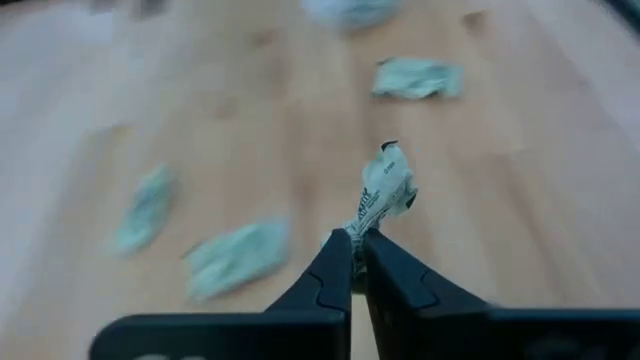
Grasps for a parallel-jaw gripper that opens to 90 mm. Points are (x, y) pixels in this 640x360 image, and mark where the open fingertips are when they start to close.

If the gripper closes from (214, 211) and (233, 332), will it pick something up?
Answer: Yes

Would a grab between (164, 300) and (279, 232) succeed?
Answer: No

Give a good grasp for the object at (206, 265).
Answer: [[215, 223], [247, 306]]

